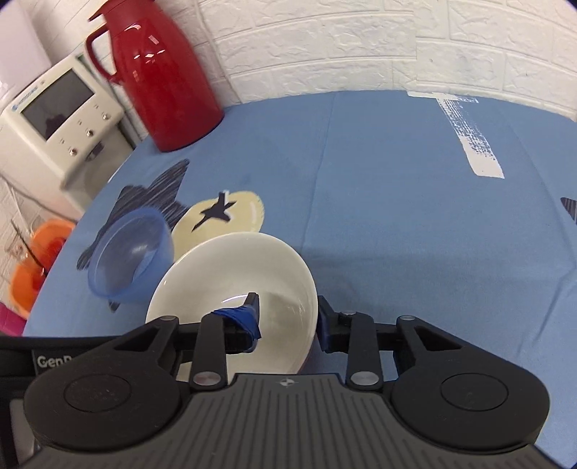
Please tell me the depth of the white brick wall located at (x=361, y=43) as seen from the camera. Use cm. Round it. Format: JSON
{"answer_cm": 32}
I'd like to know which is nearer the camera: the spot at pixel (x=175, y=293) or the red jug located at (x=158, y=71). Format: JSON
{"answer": "spot at pixel (x=175, y=293)"}
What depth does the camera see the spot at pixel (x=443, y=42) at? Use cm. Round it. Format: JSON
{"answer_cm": 27}
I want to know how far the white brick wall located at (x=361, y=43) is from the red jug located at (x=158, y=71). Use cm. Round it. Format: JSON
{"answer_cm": 31}
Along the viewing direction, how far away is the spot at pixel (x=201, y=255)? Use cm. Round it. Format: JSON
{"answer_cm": 16}
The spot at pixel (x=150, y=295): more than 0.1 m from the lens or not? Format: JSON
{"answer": true}
